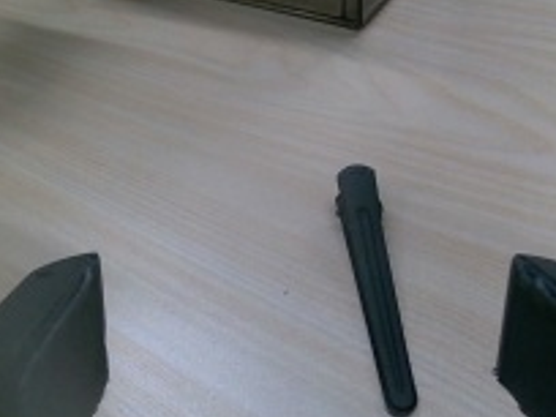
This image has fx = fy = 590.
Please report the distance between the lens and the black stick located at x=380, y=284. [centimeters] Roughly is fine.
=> 17 centimeters
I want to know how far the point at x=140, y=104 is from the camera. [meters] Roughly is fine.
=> 0.25 meters
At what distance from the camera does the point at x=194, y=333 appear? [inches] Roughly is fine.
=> 7 inches
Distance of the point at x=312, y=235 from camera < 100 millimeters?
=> no
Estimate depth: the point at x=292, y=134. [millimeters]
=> 226 millimeters
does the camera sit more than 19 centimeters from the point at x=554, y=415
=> no
